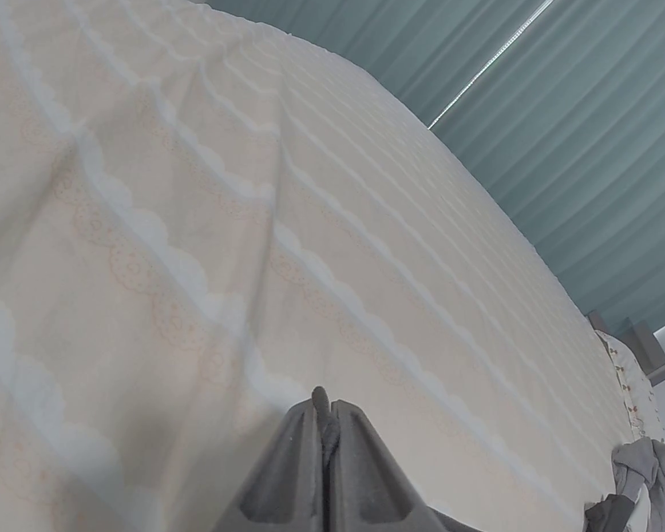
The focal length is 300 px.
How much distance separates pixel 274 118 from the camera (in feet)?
0.84

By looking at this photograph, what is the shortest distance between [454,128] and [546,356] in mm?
1165

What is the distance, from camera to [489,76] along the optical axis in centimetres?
106.0

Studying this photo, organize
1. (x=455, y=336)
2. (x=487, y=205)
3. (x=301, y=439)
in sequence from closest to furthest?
(x=301, y=439) < (x=455, y=336) < (x=487, y=205)

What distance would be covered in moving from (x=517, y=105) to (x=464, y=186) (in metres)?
0.78

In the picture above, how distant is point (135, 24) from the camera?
0.22 meters

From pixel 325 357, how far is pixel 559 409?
368 millimetres

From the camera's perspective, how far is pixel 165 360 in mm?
101

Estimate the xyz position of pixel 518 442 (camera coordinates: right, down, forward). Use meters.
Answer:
(0.165, 0.157, 0.214)

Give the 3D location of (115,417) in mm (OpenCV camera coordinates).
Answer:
(-72, 52, 79)

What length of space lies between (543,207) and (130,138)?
1547 millimetres

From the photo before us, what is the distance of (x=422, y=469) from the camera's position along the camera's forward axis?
145mm

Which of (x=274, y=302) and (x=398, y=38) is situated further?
(x=398, y=38)

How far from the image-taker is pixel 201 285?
0.13 m

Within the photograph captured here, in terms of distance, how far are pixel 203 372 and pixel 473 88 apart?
146.9cm

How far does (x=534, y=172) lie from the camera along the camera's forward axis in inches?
45.47

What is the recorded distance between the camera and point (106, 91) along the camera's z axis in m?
0.15

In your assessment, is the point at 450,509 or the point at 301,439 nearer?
the point at 301,439

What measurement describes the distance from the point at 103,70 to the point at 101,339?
0.700 feet

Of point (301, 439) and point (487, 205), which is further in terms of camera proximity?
point (487, 205)

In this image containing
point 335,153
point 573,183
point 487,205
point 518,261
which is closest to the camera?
point 335,153

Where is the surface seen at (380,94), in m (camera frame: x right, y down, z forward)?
(0.148, -0.520, 0.813)

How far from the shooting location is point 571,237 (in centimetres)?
120.1
